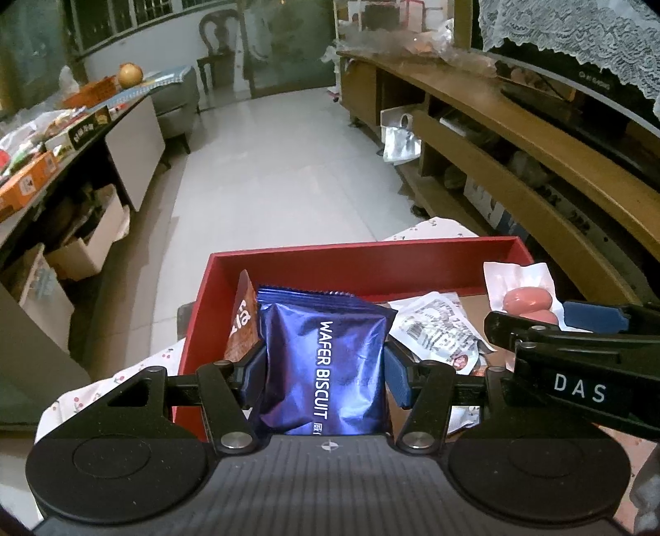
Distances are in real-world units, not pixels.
direct distance the point at (354,411)–the point at (361,162): 43 inches
range delta the point at (519,85) minus the brown snack packet at (243,318): 15 inches
spatial distance the point at (109,67) to the point at (577,302): 158 inches
white printed packet (x, y): (437,330)
